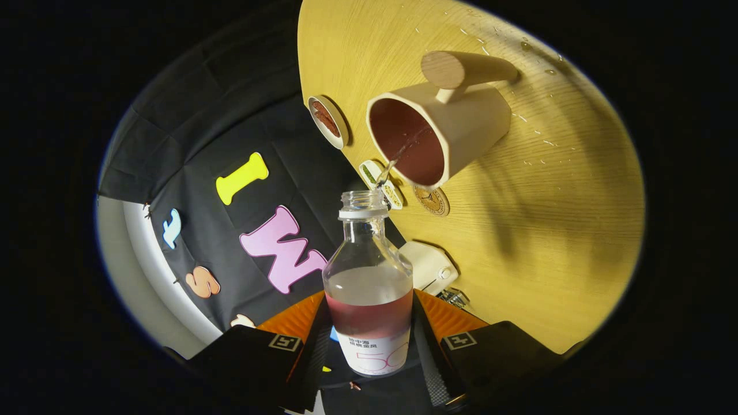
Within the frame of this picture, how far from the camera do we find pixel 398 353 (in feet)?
0.361

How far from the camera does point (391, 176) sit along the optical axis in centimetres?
45.6

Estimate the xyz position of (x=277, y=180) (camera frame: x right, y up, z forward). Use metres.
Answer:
(-0.411, 0.167, 0.721)

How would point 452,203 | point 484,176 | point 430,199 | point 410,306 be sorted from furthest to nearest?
point 430,199
point 452,203
point 484,176
point 410,306

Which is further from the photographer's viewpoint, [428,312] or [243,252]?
[243,252]

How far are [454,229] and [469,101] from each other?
12.01 inches

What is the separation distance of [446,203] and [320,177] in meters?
0.574

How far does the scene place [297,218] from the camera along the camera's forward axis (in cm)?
72.2

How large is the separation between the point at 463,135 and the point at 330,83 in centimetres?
42.2

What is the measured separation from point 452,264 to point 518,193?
315mm

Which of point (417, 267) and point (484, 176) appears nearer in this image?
point (484, 176)

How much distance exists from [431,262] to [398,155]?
1.111 feet

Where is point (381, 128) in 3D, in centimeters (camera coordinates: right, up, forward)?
(0.7, 9.4, 16.2)

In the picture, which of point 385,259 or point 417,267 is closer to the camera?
point 385,259

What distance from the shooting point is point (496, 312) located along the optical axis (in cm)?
38.1

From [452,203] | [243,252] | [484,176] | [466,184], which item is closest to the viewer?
[484,176]

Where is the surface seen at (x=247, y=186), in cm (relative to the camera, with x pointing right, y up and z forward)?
(-56.3, 14.6, 70.0)

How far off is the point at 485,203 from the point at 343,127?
390mm

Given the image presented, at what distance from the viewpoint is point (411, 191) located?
1.365 feet

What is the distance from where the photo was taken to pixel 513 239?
0.724 ft

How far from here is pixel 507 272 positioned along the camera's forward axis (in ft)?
0.881

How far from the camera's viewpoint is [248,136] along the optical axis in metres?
0.713

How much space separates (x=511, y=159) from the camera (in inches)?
6.12
